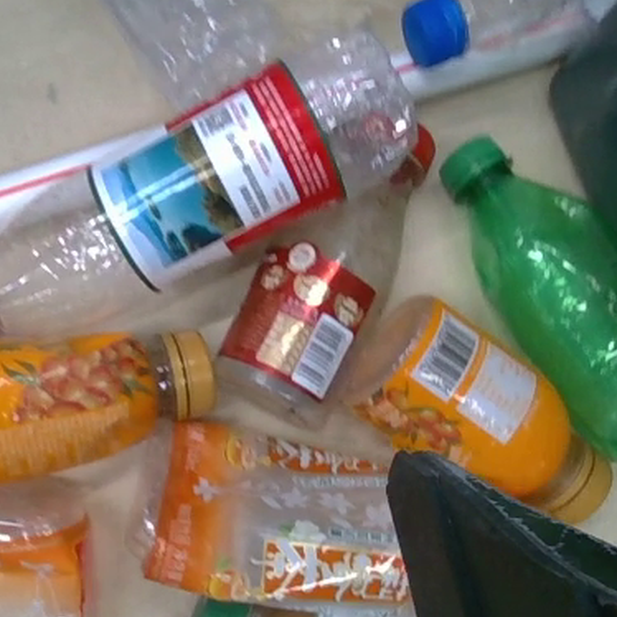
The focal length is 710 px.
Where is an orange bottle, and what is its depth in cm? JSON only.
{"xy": [446, 391], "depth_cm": 29.1}
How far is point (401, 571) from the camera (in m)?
0.28
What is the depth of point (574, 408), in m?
0.32
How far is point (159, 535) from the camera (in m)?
0.28
